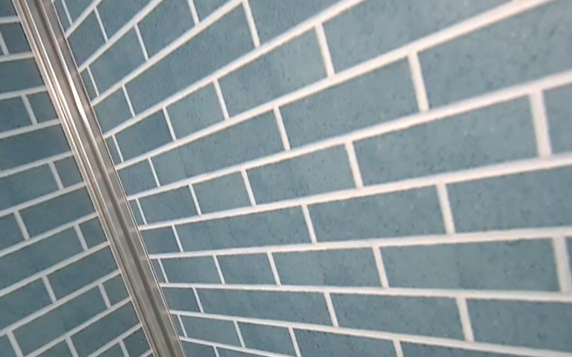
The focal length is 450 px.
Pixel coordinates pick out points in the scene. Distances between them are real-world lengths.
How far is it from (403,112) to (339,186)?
0.079 m

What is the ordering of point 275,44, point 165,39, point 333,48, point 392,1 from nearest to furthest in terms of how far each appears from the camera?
point 392,1 < point 333,48 < point 275,44 < point 165,39

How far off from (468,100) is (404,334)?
0.186 m

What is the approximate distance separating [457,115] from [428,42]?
4.7 centimetres

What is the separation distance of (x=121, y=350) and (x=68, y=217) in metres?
0.190

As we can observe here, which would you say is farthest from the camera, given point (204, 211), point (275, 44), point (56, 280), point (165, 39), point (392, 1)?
point (56, 280)

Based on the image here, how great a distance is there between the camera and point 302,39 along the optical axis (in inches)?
14.72

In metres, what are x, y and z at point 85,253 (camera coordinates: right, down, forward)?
(-0.271, 0.096, 0.581)

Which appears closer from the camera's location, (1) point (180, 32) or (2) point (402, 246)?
(2) point (402, 246)

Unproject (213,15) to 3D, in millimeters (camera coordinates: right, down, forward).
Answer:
(-66, -132, 423)

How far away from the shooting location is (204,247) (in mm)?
533

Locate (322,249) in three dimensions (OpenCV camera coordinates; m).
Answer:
(0.033, 0.064, 0.420)

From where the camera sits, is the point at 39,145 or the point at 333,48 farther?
the point at 39,145

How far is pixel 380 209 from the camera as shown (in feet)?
1.214

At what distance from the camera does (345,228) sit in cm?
39.6

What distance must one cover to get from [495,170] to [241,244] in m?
0.264

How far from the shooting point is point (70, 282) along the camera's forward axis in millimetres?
559

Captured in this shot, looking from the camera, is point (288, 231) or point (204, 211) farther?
point (204, 211)

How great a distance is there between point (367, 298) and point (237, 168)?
0.172m

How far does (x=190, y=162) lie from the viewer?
0.504 metres

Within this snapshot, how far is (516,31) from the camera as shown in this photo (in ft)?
0.938

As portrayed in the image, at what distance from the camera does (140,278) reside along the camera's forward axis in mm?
617

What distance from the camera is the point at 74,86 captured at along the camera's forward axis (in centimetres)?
58.7
